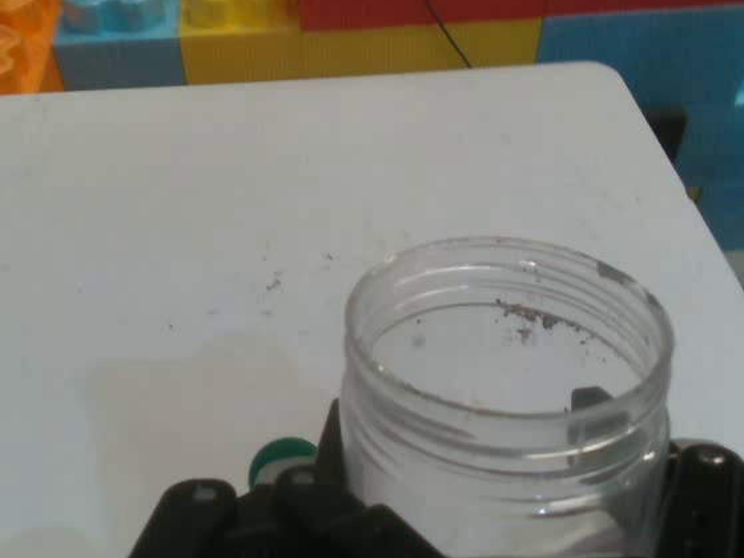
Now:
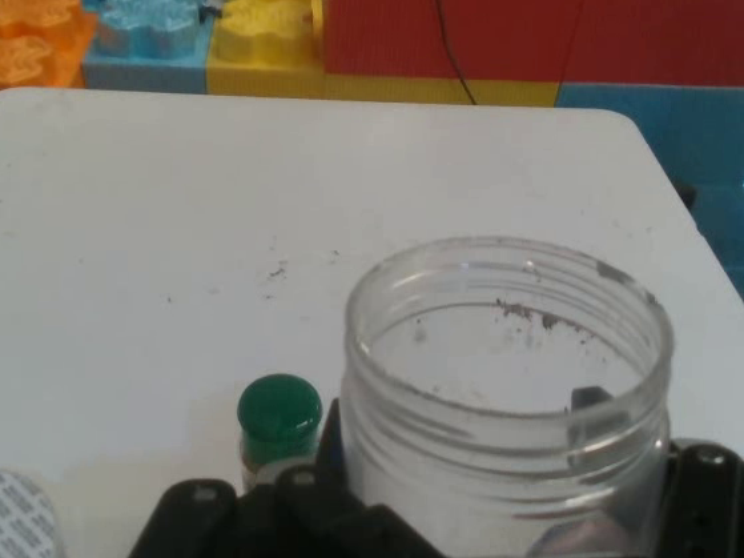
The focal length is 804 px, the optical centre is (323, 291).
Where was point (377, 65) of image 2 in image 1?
[354, 19]
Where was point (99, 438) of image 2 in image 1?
[119, 482]
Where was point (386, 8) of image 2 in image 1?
out of view
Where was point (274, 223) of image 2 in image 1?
[265, 228]
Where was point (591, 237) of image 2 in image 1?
[581, 212]
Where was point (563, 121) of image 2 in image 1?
[547, 80]
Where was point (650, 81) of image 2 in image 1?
[635, 8]
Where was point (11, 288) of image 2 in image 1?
[15, 328]
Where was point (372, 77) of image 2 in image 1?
[350, 31]
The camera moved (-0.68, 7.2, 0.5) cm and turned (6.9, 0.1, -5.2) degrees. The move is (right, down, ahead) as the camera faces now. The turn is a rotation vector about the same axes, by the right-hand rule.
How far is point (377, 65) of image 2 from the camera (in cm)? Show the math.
In image 1: (354, 19)
Lens distortion: small
Corrected for the turn = (354, 19) rotated by (-6.9, -0.1, 5.2) degrees = (371, 127)
Disparity in y = 127 - 65 = 62 px
Pixels from centre = 127 - 291 = -164 px
Depth = (focal length · move down - pixels from centre · move ahead) / disparity = (804 · 7.2 - (-164) · 0.5) / 62 = (5788.8 - (-82)) / 62 = 5870.8 / 62 = 94.7 cm
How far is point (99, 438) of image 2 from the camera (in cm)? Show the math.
In image 1: (119, 482)
Lens distortion: small
Corrected for the turn = (119, 482) rotated by (-6.9, -0.1, 5.2) degrees = (89, 567)
Disparity in y = 567 - 438 = 129 px
Pixels from centre = 567 - 291 = 276 px
Depth = (focal length · move down - pixels from centre · move ahead) / disparity = (804 · 7.2 - 276 · 0.5) / 129 = (5788.8 - 138) / 129 = 5650.8 / 129 = 43.8 cm
